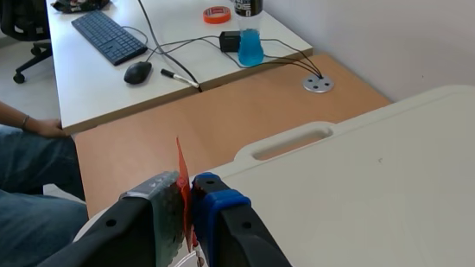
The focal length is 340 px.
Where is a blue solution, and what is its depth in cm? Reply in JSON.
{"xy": [250, 54], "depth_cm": 88.8}
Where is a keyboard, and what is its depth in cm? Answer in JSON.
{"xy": [114, 41], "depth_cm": 103.7}
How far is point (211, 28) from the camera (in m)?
1.060
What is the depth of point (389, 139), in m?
0.387
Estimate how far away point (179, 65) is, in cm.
92.7
